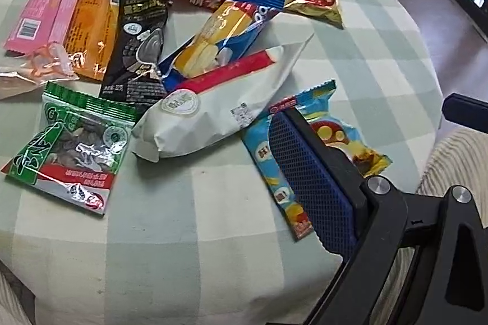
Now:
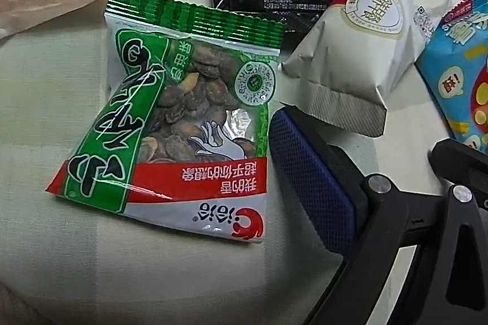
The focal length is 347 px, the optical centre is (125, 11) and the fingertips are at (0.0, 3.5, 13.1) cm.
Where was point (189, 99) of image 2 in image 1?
[77, 139]
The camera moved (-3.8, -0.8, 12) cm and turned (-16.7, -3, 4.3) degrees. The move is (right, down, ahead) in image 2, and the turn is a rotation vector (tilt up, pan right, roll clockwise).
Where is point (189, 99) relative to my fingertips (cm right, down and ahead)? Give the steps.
In image 1: (77, 139)
Lens distortion: too large to triangulate
Estimated depth: about 10.5 cm
Right of the camera: about 2.0 cm
Down from the camera: about 2.8 cm
From the fingertips = (right, down, depth) - fingertips = (2.0, 2.8, 10.5) - (0.0, 3.5, 13.1) = (2.0, -0.7, -2.6) cm
Between the fingers? maybe
